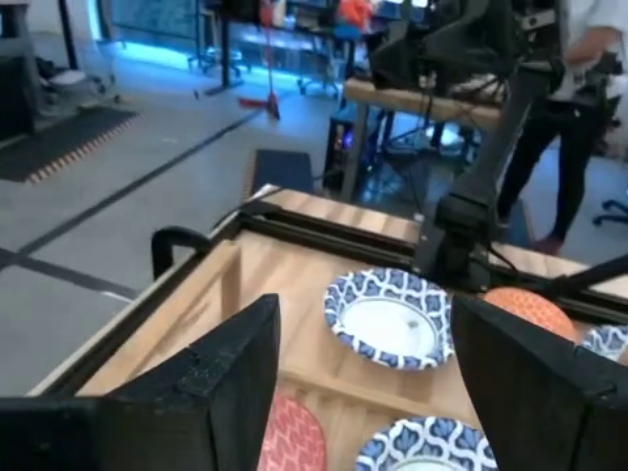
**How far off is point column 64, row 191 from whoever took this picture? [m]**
Close to 2.62 m.

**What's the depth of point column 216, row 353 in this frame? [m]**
Maybe 0.07 m.

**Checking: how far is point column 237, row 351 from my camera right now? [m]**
0.07 m from the camera.

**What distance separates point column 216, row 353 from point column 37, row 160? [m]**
3.48 m or so.

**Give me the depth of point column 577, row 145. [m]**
Estimated at 1.86 m.

